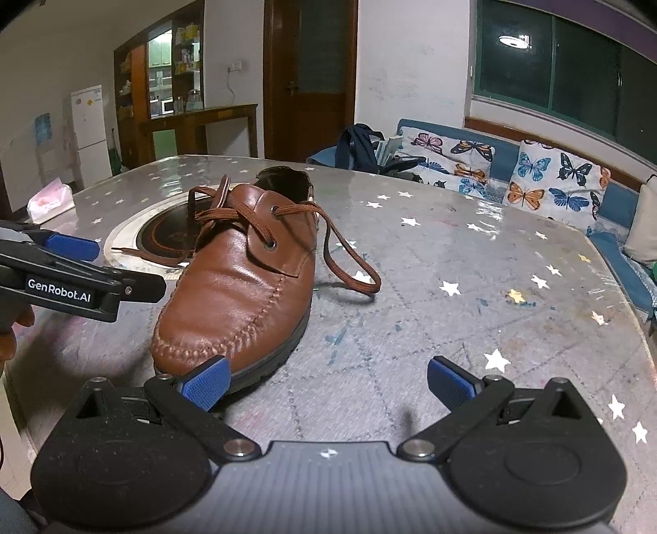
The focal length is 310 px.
From the look of it, pixel <302, 51> is 6.8ft from the camera.
The scene depth at the brown leather shoe at pixel <242, 279> is 0.7ft.
Measured from the camera, pixel <485, 173> is 4.9ft away.
